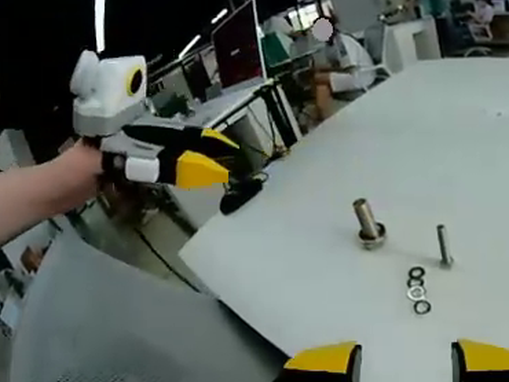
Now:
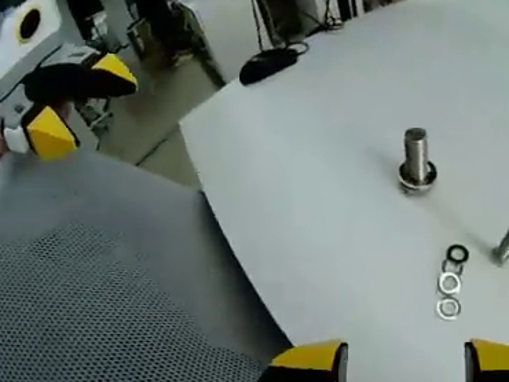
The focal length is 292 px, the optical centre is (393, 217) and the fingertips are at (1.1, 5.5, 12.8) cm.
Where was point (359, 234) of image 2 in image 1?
[341, 284]
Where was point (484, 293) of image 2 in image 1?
[445, 292]
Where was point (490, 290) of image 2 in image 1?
[449, 289]
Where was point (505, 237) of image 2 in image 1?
[440, 243]
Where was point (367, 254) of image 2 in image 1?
[351, 295]
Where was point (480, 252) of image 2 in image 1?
[433, 265]
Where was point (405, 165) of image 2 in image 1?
[362, 230]
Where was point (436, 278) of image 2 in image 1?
[405, 293]
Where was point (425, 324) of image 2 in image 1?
[406, 324]
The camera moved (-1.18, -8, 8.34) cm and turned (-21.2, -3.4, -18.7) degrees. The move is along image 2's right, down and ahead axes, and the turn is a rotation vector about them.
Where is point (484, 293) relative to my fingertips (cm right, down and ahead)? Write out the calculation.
Match in image 1: (445, 292)
Lens distortion: small
With the camera's turn undone = (445, 292) rotated by (21.2, 3.4, 18.7) degrees = (452, 199)
Disparity in y = 199 - 293 = -94 px
Pixels from centre = 199 - 217 = -18 px
Depth = (focal length · move down - pixels from centre · move ahead) / disparity = (292 · (-8) - (-18) · 8.34) / (-94) = (-2336 - (-150.12)) / (-94) = -2185.88 / (-94) = 23.3 cm
Right of the camera ≈ 7.7 cm
Down from the camera ≈ 6.4 cm
Offset = (right, down, depth) - fingertips = (7.7, 6.4, 23.3) - (1.1, 5.5, 12.8) = (6.6, 0.9, 10.5) cm
Between the fingers? no
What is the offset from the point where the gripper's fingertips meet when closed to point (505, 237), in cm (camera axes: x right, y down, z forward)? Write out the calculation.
Match in image 1: (440, 243)
Lens distortion: small
With the camera's turn undone = (440, 243) rotated by (21.2, 3.4, 18.7) degrees = (466, 152)
Disparity in y = 152 - 237 = -85 px
Pixels from centre = 152 - 217 = -65 px
Depth = (focal length · move down - pixels from centre · move ahead) / disparity = (292 · (-8) - (-65) · 8.34) / (-85) = (-2336 - (-542.1)) / (-85) = -1793.9 / (-85) = 21.1 cm
Right of the camera ≈ 8.6 cm
Down from the camera ≈ 1.5 cm
Offset = (right, down, depth) - fingertips = (8.6, 1.5, 21.1) - (1.1, 5.5, 12.8) = (7.5, -4.0, 8.3) cm
Between the fingers? no
